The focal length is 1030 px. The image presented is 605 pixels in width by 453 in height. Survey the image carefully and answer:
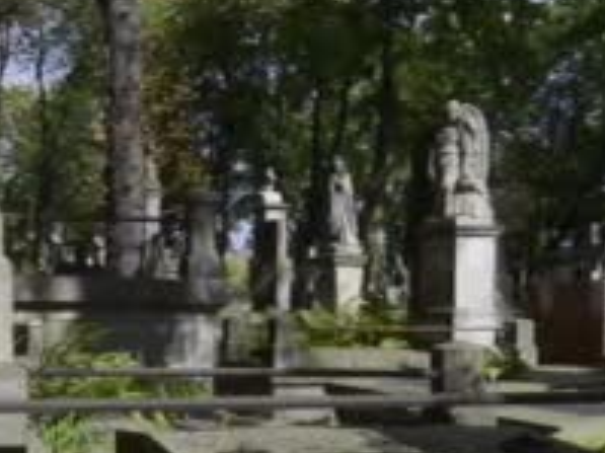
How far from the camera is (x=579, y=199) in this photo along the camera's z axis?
44499 millimetres

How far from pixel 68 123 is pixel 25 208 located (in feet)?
20.8

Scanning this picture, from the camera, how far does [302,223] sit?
38.5m

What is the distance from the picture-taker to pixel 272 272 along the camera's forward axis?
2037cm

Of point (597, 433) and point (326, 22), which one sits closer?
point (597, 433)

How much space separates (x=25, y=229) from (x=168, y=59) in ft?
37.1

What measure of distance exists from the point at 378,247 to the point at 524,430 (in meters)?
29.5

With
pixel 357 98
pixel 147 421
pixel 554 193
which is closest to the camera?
pixel 147 421

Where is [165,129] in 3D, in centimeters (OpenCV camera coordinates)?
(-461, -325, 3447)

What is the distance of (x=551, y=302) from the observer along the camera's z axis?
20.5 m

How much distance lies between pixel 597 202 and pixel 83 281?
36262 mm

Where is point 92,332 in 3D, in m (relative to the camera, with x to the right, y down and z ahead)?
(-2.23, 1.13, 10.73)

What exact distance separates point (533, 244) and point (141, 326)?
125ft

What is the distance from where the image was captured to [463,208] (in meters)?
19.1

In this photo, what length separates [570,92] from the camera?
43.7 meters

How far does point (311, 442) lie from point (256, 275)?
1638 cm

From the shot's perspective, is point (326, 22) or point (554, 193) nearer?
point (326, 22)

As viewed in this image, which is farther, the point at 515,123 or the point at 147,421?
the point at 515,123

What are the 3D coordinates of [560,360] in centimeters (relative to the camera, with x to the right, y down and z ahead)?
(451, 245, 1971)

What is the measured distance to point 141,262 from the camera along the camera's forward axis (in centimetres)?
1587

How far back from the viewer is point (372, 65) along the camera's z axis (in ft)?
105

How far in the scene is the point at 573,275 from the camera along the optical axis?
85.8 ft

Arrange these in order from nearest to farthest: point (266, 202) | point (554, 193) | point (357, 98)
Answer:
1. point (266, 202)
2. point (357, 98)
3. point (554, 193)
